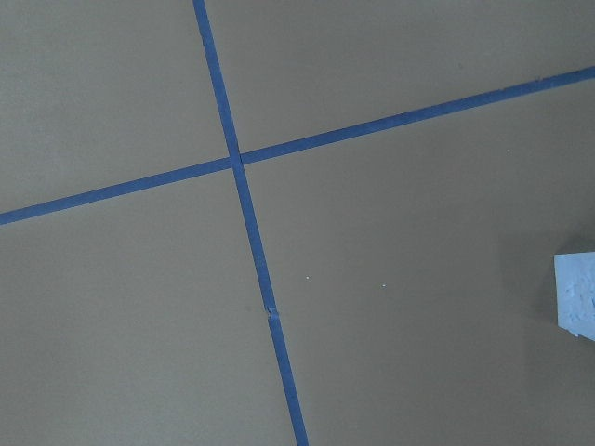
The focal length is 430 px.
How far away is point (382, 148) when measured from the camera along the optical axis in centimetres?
37.7

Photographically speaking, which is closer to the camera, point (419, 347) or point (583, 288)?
point (583, 288)

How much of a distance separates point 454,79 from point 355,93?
8.6cm

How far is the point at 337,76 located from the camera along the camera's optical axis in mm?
379

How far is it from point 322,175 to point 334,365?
0.550 ft

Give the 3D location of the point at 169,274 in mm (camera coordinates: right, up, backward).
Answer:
(-114, -44, -385)

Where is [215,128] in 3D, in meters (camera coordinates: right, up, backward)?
(-0.073, 0.086, -0.384)

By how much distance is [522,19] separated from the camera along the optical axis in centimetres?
37.1

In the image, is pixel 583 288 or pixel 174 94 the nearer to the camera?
pixel 583 288

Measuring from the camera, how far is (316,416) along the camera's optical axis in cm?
37.9

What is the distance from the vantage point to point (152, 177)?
0.386 metres

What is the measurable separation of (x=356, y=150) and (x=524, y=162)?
0.474ft

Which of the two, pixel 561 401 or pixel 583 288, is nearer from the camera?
pixel 583 288

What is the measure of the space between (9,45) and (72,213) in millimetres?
166

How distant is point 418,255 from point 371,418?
0.488 ft

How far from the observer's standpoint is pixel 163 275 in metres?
0.386

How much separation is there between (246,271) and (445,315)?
17.7 cm

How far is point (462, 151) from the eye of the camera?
37.4cm

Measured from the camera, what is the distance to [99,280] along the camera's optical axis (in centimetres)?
38.9

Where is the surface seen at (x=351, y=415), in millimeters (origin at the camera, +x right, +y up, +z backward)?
(48, -167, -377)

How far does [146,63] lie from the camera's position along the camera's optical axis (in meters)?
0.387
